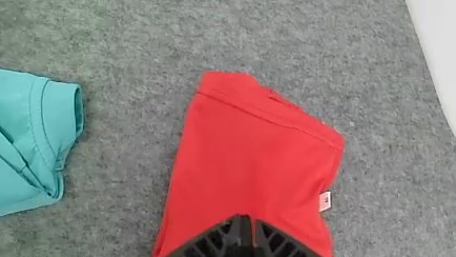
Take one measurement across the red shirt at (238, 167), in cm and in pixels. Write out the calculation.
Real span ≈ 13.2 cm
Endpoints: (173, 165), (337, 172)
Span in the image = √((337 − 173)² + (172 − 165)²) = 164 px
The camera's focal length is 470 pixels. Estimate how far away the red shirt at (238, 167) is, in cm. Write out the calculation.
Distance = focal length × real span ÷ span in the image = 470 × 13.2 ÷ 164 = 37.8 cm
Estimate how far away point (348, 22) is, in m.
0.543
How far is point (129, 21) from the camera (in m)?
0.414
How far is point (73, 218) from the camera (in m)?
0.333
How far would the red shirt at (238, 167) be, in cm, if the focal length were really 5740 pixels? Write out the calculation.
Distance = focal length × real span ÷ span in the image = 5740 × 13.2 ÷ 164 = 462.0 cm
